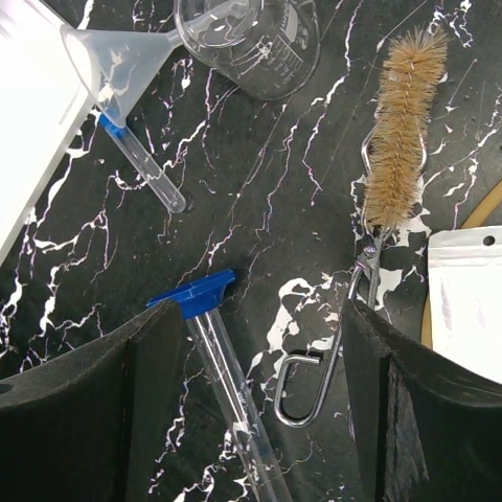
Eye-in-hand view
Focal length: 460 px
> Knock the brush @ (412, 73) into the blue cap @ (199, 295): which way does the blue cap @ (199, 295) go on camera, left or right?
left
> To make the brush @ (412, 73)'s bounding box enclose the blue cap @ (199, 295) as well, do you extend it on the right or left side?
left
